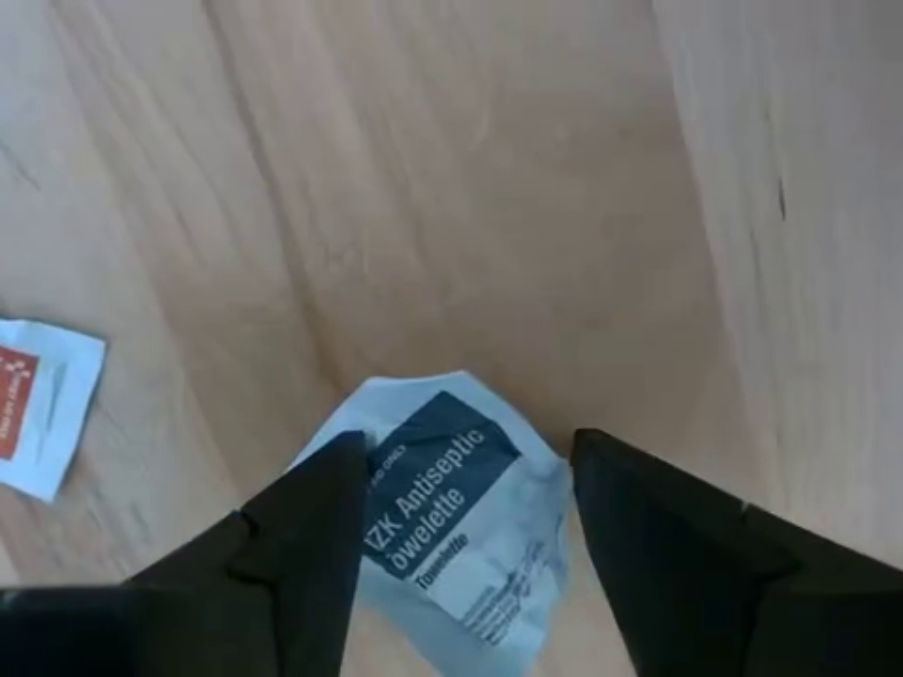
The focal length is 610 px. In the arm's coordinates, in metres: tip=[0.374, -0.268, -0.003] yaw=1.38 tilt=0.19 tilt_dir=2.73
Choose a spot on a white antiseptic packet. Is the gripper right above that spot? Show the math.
White antiseptic packet: pixel (450, 518)
Where the gripper would land: (464, 450)
Offset right in the image ≈ -0.003 m
Offset up in the image ≈ -0.010 m
Image right, in the arm's axes = (cos(yaw), sin(yaw)) = (cos(1.38), sin(1.38)) = (0.190, 0.982)
Image up, in the arm's axes = (-sin(yaw), cos(yaw)) = (-0.982, 0.190)
Move = offset right · image right + offset up · image up = -0.003 · (0.190, 0.982) + (-0.010) · (-0.982, 0.190) = (0.009, -0.005) m
Goal = tip + move = (0.374, -0.268) + (0.009, -0.005) = (0.383, -0.273) m
Length of the move = √(0.009² + (-0.005)²) = 0.010 m
Lined up (within 0.02 m)? 0.010 < 0.02, so yes
